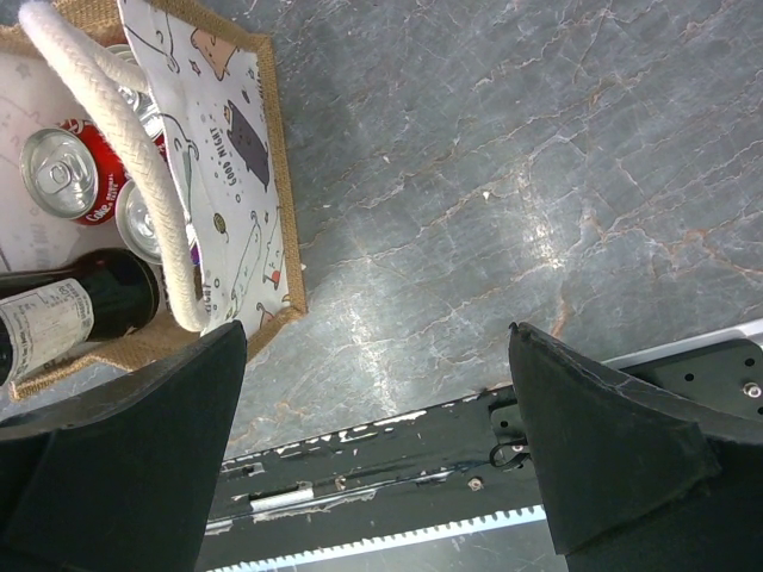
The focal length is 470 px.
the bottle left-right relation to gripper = left
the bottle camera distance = 0.274 metres
